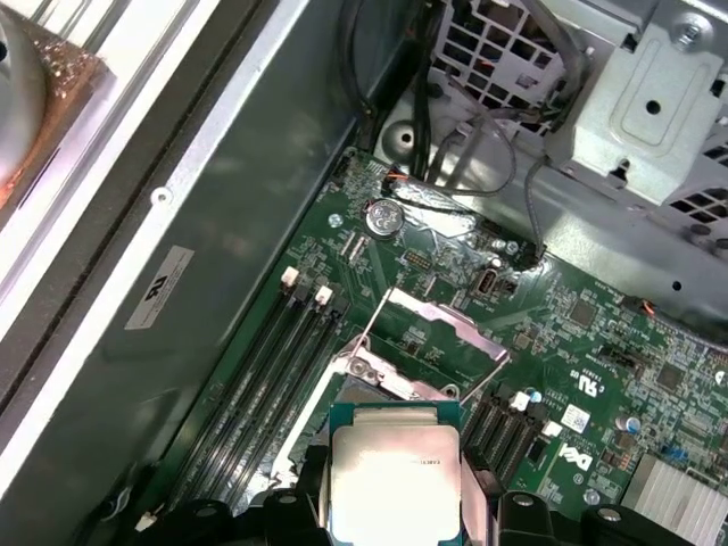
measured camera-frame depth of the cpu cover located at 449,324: 9.9 in.
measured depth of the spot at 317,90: 7.1 in.
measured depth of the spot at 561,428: 8.8 in.
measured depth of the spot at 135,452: 8.5 in.
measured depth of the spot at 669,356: 9.8 in.
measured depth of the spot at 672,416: 9.6 in.
